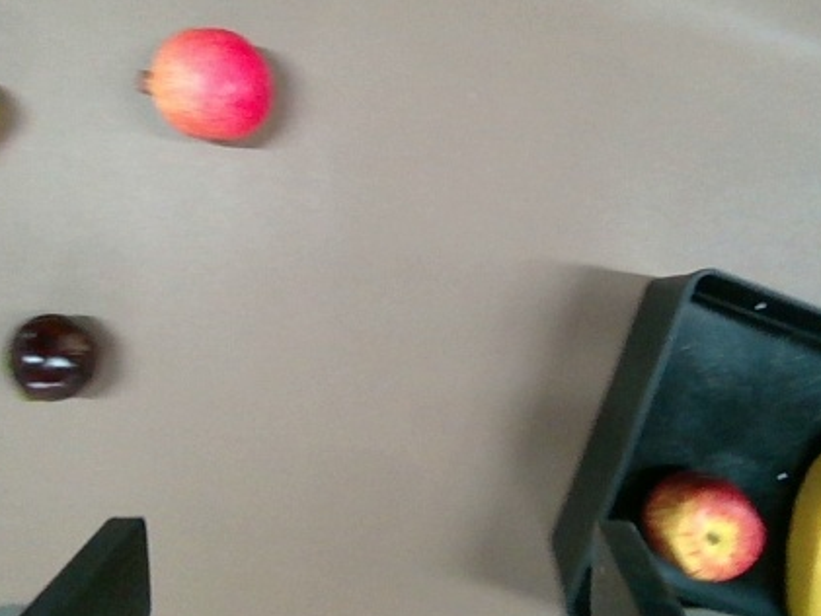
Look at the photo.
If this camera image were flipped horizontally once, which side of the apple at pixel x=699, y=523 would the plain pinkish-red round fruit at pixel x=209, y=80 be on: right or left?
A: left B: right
B
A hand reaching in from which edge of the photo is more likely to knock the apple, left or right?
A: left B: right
B
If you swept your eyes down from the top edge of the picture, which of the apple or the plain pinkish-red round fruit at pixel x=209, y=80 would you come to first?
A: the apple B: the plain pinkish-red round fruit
B
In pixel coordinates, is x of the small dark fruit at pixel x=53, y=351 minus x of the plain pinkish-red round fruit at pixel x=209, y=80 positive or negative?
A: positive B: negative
B
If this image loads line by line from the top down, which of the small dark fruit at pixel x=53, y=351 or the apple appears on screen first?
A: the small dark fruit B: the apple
A
